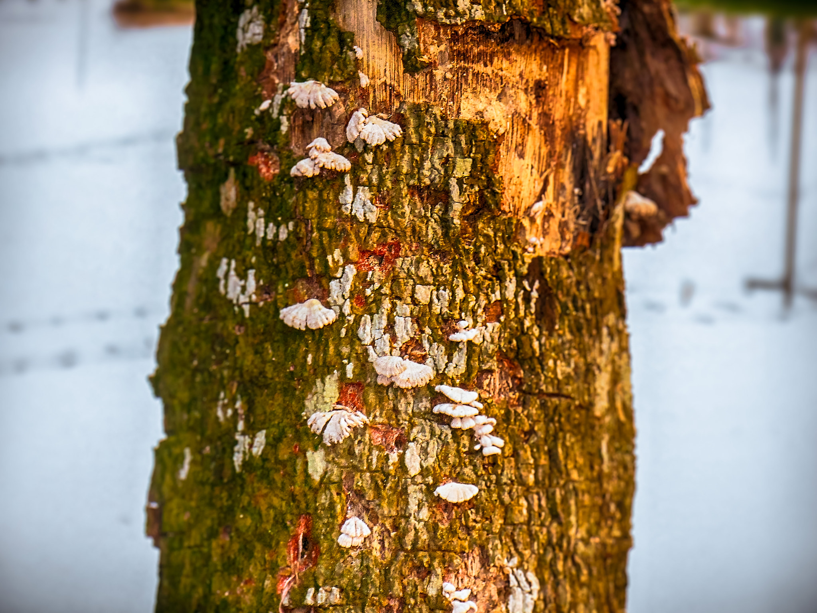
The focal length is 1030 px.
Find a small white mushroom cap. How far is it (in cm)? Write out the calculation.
Pixel: (336, 423)
Edges: (310, 428), (368, 419)
Apparent size = √((368 - 310)² + (428 - 419)²) = 59 px
Physical size ≈ 2.4 cm
Distance from the camera = focal length · physical size / apparent size = 1030 · 2.4 / 59 = 41.9 cm
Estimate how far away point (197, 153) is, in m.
0.475
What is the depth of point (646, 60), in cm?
53.6
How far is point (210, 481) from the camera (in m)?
0.452
